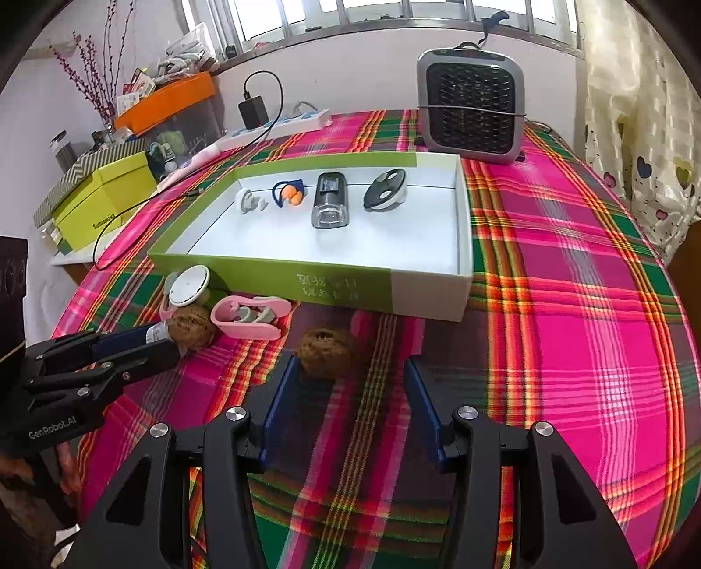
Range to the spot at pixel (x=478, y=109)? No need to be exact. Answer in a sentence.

The camera is 20 centimeters from the spot at pixel (x=478, y=109).

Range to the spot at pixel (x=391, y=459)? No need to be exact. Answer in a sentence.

The camera is 10 centimeters from the spot at pixel (x=391, y=459).

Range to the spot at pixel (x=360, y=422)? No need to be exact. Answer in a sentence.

The camera is 12 centimeters from the spot at pixel (x=360, y=422).

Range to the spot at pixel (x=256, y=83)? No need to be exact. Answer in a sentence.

The camera is 50 centimeters from the spot at pixel (x=256, y=83).

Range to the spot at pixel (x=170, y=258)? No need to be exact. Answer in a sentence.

The camera is 17 centimeters from the spot at pixel (x=170, y=258).

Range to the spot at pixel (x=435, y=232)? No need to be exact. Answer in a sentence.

The camera is 18 centimeters from the spot at pixel (x=435, y=232).

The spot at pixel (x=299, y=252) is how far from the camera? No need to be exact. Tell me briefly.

20 centimeters or so.

